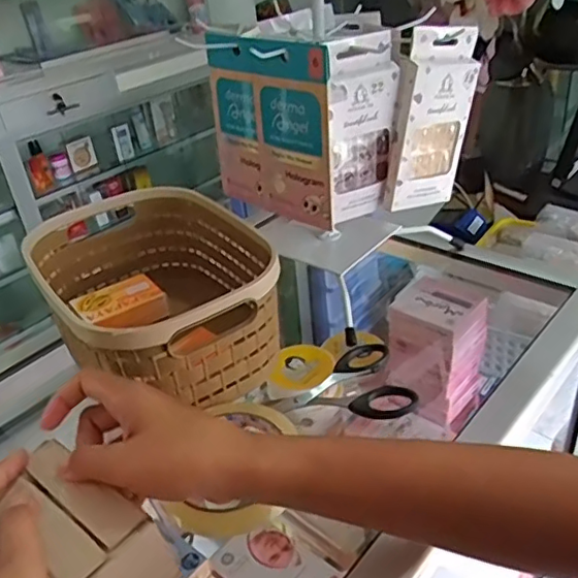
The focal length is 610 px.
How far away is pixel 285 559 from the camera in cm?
56.5

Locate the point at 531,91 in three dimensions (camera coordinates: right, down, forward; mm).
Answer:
(473, -386, 1185)

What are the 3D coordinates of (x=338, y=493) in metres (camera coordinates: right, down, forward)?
(0.025, 0.106, 0.313)

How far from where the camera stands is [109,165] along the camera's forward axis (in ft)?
6.711

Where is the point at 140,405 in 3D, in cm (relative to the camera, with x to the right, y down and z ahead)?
(-8.0, 6.3, 32.7)

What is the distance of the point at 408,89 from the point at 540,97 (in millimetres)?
853

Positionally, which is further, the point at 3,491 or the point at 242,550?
the point at 242,550

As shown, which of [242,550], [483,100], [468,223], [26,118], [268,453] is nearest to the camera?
[268,453]

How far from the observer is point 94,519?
318 mm

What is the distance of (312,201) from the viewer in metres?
0.491

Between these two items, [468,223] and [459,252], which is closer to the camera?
[459,252]

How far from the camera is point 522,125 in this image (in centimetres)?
124.9

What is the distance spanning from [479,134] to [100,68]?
1.160 meters

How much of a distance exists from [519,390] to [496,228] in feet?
0.883

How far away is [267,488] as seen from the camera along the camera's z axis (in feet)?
1.024

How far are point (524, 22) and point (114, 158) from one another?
1.358 meters

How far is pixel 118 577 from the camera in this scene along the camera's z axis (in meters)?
0.299

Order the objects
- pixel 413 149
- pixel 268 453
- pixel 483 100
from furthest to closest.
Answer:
pixel 483 100 > pixel 413 149 > pixel 268 453

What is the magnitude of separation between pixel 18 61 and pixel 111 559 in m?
2.139

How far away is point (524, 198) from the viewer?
1228mm

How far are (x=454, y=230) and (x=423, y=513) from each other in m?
0.826

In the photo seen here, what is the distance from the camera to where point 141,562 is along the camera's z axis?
31.0cm

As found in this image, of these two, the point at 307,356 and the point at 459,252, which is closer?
the point at 459,252
